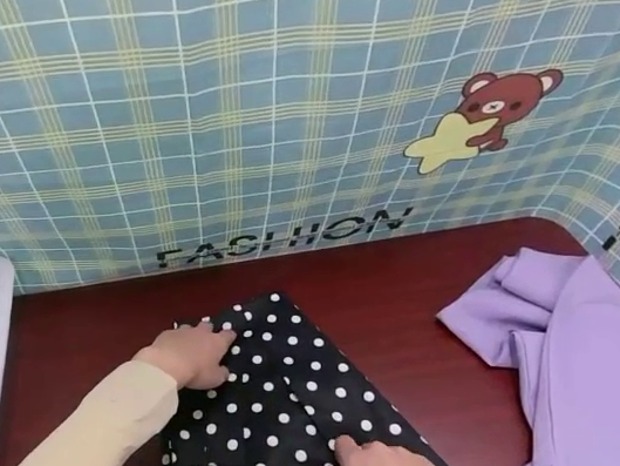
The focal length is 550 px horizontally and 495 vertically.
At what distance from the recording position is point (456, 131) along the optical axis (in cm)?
61.8

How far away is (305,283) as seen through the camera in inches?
29.38

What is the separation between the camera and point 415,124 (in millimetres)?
584

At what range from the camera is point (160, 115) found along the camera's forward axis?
46.8 centimetres

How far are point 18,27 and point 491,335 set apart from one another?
583mm

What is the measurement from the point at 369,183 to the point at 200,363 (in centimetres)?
30.3

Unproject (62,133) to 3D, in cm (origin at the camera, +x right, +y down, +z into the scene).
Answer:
(-21.7, -9.7, 45.7)

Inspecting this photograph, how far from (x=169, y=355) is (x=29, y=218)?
9.19 inches

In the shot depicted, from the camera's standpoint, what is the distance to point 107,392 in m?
0.41

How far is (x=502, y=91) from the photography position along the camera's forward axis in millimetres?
590

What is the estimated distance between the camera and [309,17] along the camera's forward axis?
445 millimetres

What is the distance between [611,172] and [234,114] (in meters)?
0.52

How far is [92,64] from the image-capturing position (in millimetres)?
412

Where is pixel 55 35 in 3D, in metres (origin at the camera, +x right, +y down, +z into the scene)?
(-0.187, -0.162, 0.386)

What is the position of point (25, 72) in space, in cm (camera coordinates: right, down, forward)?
(-22.0, -13.8, 40.1)

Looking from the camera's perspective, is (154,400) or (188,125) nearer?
(154,400)

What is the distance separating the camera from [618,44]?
588 mm

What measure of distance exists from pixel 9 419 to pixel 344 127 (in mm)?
498

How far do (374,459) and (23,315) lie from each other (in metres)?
0.51
